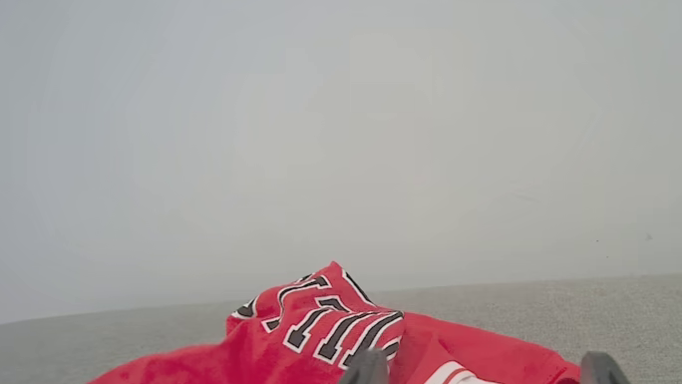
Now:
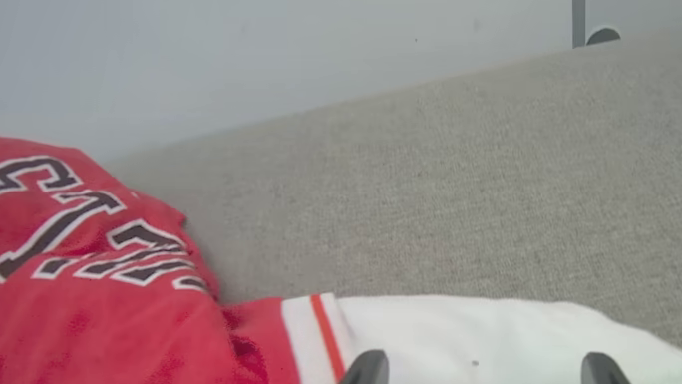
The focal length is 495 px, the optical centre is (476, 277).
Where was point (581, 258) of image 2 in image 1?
out of view
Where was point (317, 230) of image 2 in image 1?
hidden
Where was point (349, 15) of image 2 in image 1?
[549, 214]
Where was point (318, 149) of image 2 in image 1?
[548, 313]
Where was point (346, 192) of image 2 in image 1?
[580, 350]
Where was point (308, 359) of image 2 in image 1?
out of view
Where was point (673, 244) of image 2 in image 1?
out of view
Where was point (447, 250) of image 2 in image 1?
out of view
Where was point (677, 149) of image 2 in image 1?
out of view
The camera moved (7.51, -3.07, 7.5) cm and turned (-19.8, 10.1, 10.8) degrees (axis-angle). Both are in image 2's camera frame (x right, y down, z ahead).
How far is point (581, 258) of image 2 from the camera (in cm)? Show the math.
Match in image 1: out of view, so can't triangulate
Depth: about 20.6 cm
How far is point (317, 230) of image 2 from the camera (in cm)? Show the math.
Match in image 1: hidden, so can't triangulate
Depth: about 23.9 cm
